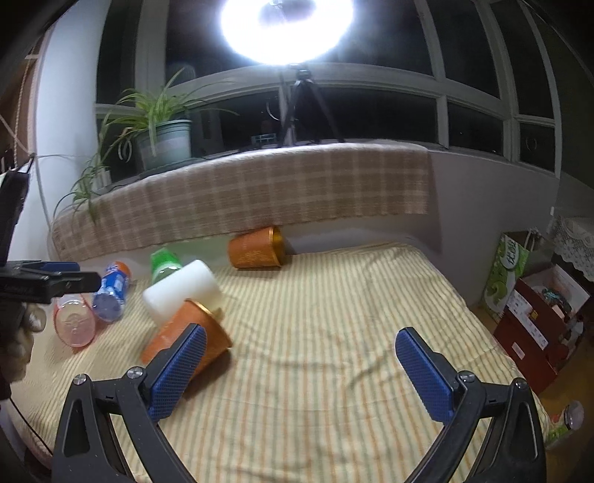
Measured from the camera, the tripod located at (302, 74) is 34.7 centimeters away.
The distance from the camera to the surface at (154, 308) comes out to 22.5 centimeters.
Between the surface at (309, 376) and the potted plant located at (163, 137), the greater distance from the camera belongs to the potted plant located at (163, 137).
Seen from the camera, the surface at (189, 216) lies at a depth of 37.5 centimeters.
